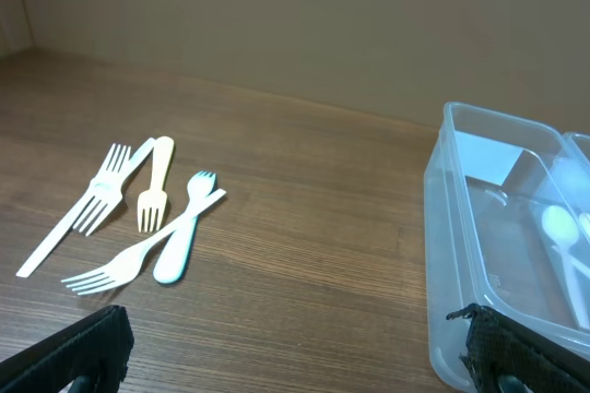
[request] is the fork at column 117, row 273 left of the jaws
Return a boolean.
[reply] true
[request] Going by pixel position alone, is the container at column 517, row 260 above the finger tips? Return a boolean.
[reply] True.
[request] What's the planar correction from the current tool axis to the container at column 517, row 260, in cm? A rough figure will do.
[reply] Go 23 cm right and 15 cm down.
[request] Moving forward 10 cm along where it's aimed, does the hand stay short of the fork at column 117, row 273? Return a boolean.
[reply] true
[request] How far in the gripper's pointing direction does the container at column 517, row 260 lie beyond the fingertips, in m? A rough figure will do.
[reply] Approx. 0.23 m.
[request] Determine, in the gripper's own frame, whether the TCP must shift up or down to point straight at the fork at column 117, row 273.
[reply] Move the gripper down.
